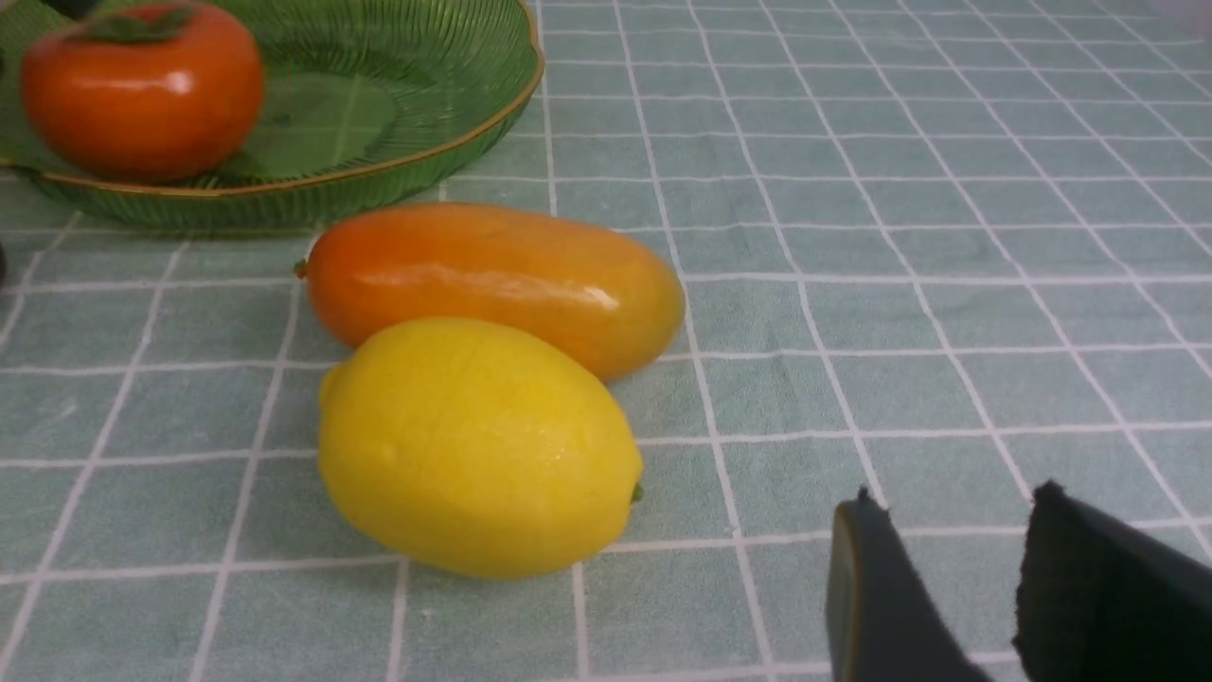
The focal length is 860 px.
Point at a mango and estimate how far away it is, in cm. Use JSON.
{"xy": [491, 285], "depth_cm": 25.0}
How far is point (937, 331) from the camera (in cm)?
33.0
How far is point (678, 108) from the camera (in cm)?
44.4
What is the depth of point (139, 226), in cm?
34.4
